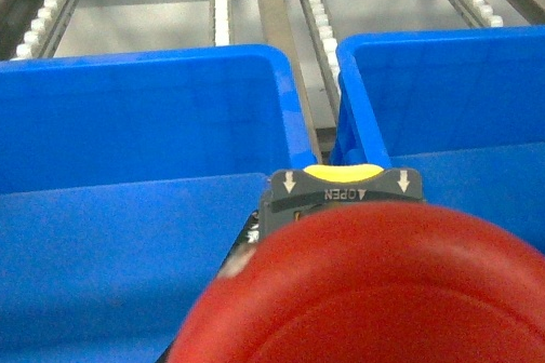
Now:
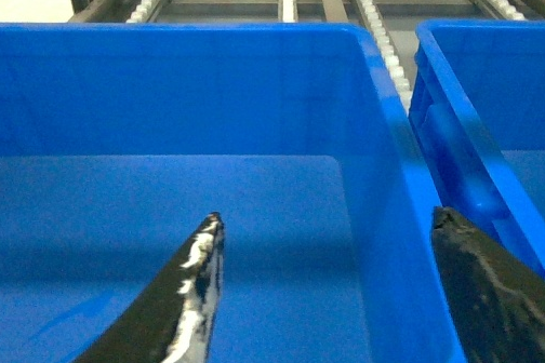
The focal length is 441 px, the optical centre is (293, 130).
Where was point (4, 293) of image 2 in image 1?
out of view
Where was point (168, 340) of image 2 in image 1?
on the gripper
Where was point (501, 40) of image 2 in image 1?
[429, 52]
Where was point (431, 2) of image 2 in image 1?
out of view
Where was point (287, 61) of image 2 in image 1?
[200, 89]
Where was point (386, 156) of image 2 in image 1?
hidden
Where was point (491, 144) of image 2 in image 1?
hidden
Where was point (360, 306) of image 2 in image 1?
hidden
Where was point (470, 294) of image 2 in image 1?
on the gripper
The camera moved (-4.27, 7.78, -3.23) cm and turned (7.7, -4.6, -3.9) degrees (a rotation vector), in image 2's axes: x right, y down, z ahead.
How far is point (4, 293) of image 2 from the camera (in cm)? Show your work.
Same point in image 1: out of view, so can't triangulate
Depth by eye ≈ 36.3 cm
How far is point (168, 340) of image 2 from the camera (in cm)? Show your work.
Same point in image 1: it moves with the camera, so can't triangulate
Depth by eye ≈ 6.6 cm
